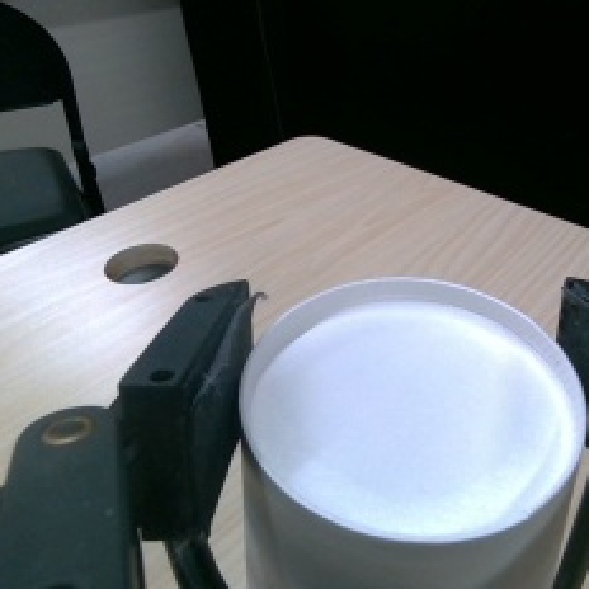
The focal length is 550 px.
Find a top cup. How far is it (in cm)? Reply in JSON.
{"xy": [412, 412], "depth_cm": 8.3}
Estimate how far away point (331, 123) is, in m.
1.410
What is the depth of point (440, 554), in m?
0.067
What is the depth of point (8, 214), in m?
0.891
